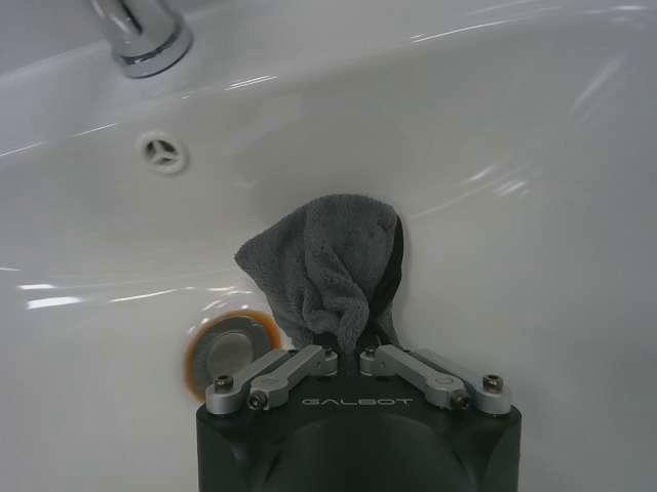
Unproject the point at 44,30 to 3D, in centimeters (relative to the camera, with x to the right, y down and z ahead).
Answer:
(-18.1, -14.4, 25.8)

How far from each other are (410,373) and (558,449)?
116 mm

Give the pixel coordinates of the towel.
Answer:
[329, 271]

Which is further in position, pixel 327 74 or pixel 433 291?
pixel 433 291

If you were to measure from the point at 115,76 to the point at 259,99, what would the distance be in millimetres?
105

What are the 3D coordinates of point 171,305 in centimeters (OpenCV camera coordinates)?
(-10.6, 4.0, 28.1)

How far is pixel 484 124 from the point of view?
0.635 ft

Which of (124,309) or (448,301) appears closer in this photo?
(448,301)

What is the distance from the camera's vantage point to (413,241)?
234 millimetres

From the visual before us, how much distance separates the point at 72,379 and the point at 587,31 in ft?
1.170

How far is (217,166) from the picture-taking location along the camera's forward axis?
227 mm

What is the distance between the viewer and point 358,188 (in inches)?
8.84

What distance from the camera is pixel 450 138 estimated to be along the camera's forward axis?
19.9cm

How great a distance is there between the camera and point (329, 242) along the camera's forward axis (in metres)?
0.211

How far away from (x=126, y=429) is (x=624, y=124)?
0.328 meters

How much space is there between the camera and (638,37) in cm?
16.0

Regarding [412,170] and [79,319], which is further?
[79,319]

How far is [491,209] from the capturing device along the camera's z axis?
0.749 feet

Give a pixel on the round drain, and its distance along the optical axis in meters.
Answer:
(228, 350), 0.260 meters
